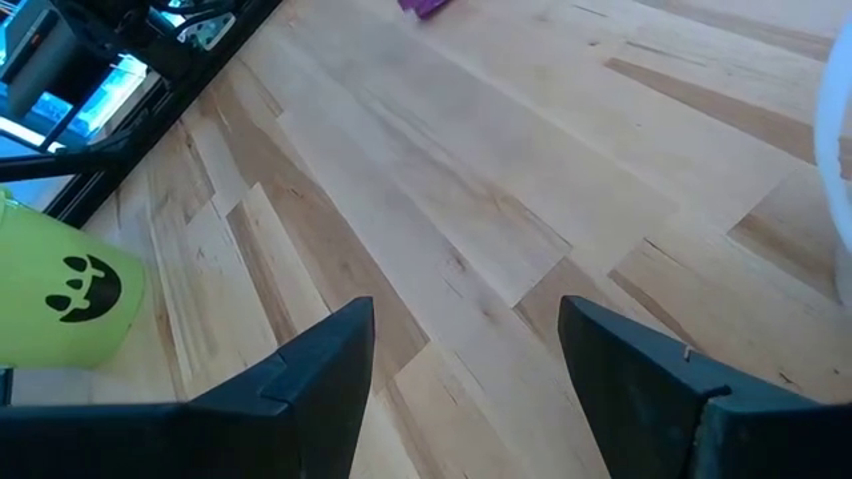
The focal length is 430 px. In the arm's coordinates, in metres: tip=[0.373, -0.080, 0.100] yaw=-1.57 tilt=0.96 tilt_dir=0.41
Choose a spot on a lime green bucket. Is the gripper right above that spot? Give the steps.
Lime green bucket: pixel (72, 281)
Spot straight below the gripper: (578, 380)
Error right in the image ~ -0.369 m
Error up in the image ~ 0.098 m
Image right, in the arm's axes = (cos(yaw), sin(yaw)) = (cos(-1.57), sin(-1.57)) = (0.001, -1.000)
Image up, in the arm's axes = (-sin(yaw), cos(yaw)) = (1.000, 0.001)
Move = error right * image right + error up * image up = -0.369 * (0.001, -1.000) + 0.098 * (1.000, 0.001) = (0.098, 0.369) m
New position = tip + move = (0.373, -0.080) + (0.098, 0.369) = (0.471, 0.289) m
Length of the move = sqrt(0.098**2 + 0.369**2) = 0.382 m
Lined up (within 0.02 m)? 0.382 >= 0.02, so no
